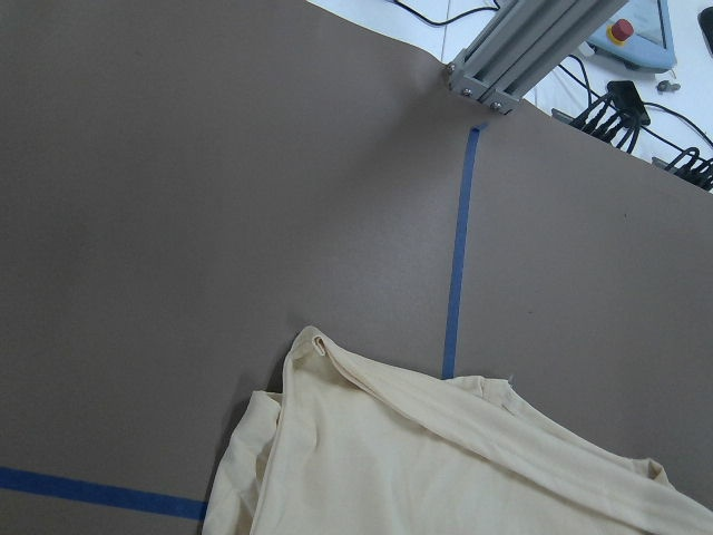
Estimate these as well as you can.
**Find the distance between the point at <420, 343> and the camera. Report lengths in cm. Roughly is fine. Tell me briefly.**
Somewhere near 39 centimeters.

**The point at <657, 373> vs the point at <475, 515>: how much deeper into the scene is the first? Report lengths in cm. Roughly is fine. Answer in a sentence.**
My estimate is 12 centimeters.

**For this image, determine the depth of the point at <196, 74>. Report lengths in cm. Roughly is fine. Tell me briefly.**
Roughly 38 centimeters.

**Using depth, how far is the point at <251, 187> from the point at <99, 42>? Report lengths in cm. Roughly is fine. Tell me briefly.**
Roughly 15 centimeters in a straight line.

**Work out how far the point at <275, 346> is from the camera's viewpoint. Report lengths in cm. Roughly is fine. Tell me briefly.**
Depth: 34 centimeters.

